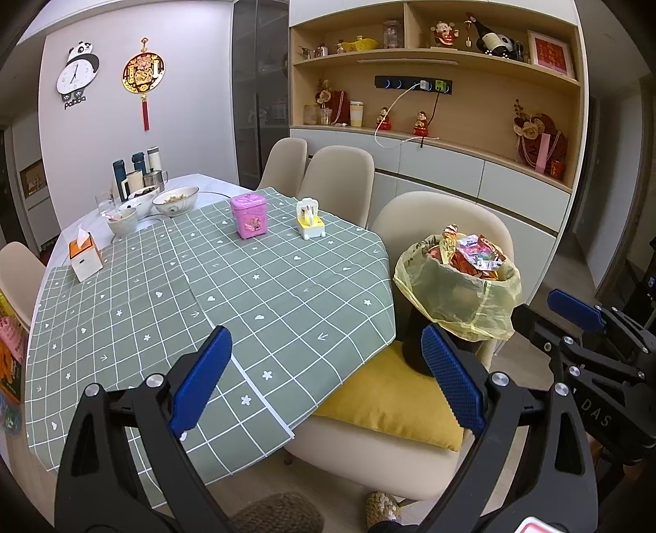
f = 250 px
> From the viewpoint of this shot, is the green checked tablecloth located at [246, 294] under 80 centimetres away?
yes
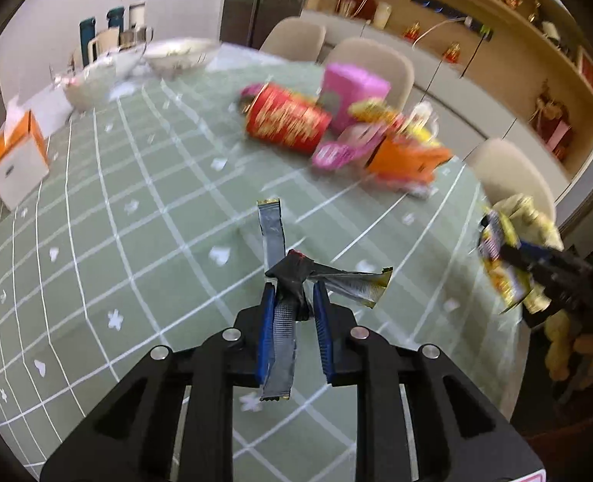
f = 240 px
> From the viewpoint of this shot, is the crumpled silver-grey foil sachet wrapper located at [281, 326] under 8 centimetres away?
no
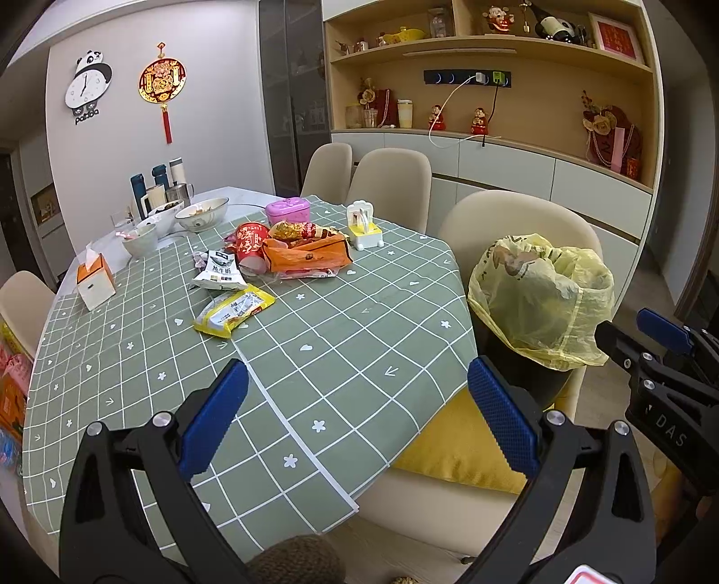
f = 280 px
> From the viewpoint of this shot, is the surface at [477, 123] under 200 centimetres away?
yes
